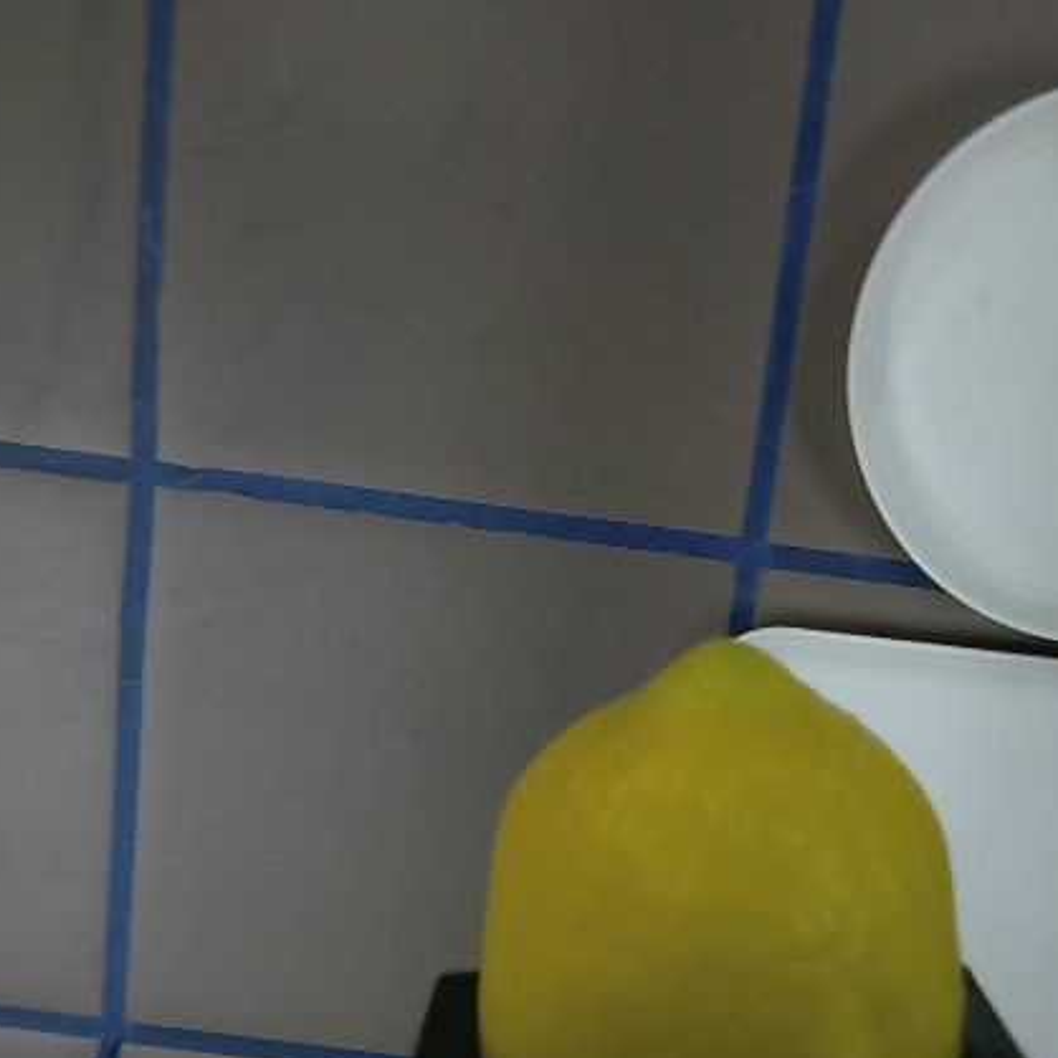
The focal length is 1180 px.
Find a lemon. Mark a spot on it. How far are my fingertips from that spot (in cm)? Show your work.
Where the fingertips would meet: pixel (700, 1034), depth ≈ 16.0 cm
Lemon: pixel (722, 985), depth ≈ 12.0 cm
Forward = object depth - fingertip depth = 12.0 - 16.0 = -4.0 cm
Right of the fingertips ≈ -0.1 cm
Down from the fingertips ≈ -2.0 cm
Distance = sqrt(forward^2 + right^2 + down^2) = sqrt((-4.0)^2 + (-0.1)^2 + (-2.0)^2) = 4.5 cm
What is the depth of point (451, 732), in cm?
47.1
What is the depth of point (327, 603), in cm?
46.1
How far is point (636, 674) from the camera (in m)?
0.465
